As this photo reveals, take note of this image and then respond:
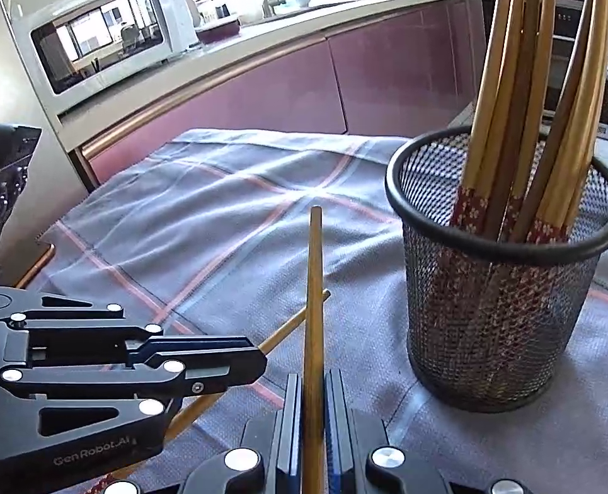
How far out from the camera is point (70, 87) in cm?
67.2

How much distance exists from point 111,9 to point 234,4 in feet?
2.529

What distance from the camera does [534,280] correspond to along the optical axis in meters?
0.099

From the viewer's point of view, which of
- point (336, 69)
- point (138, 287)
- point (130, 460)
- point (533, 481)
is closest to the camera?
point (130, 460)

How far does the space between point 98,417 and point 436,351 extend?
12.8 centimetres

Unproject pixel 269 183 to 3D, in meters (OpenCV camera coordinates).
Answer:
(-0.030, -0.057, 0.343)

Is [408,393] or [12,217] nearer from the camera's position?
[408,393]

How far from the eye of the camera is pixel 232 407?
0.181 meters

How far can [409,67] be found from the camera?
1.385 m

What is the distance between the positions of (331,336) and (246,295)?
67mm

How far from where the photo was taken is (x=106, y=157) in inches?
23.55

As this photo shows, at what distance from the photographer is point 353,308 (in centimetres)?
21.3

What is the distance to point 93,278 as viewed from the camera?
0.299 metres

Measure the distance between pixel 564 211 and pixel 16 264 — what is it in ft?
1.635

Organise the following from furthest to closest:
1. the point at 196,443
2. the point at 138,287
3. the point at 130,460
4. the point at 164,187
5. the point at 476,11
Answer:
the point at 476,11 → the point at 164,187 → the point at 138,287 → the point at 196,443 → the point at 130,460

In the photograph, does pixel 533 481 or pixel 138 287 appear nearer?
pixel 533 481

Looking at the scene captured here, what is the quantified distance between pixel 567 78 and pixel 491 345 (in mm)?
116

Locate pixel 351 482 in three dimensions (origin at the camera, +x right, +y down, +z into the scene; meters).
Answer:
(0.010, 0.050, 0.071)

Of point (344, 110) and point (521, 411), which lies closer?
point (521, 411)

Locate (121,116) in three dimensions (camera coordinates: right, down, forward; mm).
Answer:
(-318, -236, 602)

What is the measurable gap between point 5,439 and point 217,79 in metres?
0.786

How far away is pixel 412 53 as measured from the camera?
4.510 ft

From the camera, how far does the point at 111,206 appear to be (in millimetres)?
398
